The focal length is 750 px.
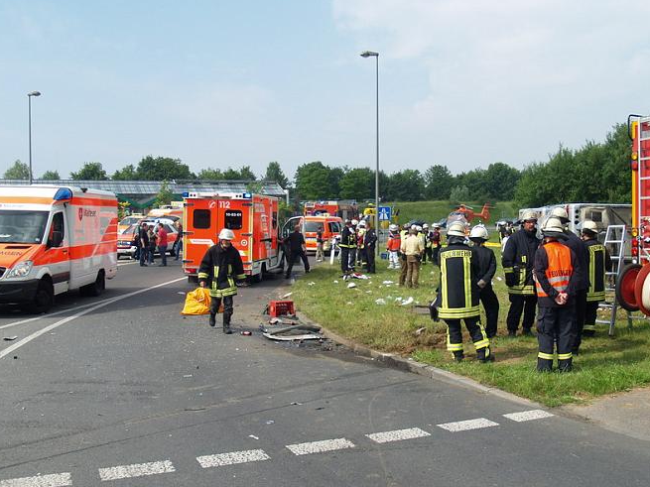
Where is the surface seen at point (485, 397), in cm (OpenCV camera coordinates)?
(168, 161, 772)

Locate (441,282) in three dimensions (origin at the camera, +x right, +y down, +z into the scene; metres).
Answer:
(1.47, 0.49, 9.44)

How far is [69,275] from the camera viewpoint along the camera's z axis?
16637 mm

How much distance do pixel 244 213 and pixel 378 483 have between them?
627 inches

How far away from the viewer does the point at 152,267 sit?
94.8 ft

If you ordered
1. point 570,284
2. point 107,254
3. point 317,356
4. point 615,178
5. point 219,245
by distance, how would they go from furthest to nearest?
point 615,178
point 107,254
point 219,245
point 317,356
point 570,284

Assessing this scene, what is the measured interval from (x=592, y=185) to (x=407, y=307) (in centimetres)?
4552

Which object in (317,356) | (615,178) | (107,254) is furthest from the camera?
(615,178)

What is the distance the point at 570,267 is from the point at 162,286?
14.7 metres

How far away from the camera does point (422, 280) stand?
844 inches

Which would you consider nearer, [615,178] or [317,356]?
[317,356]

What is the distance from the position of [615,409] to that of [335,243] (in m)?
23.7

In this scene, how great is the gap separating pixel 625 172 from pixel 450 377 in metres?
47.9

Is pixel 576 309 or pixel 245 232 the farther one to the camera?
pixel 245 232

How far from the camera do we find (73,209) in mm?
16671

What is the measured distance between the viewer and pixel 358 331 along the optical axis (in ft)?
38.3

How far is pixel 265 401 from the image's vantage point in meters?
7.77

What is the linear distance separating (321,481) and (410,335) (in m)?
6.02

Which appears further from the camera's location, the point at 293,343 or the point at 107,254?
the point at 107,254

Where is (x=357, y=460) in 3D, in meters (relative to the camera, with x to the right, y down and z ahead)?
(0.25, 1.66, 5.68)

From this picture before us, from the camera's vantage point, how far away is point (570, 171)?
187 ft

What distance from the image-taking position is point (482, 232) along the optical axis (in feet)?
35.5

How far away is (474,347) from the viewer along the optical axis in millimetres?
9707
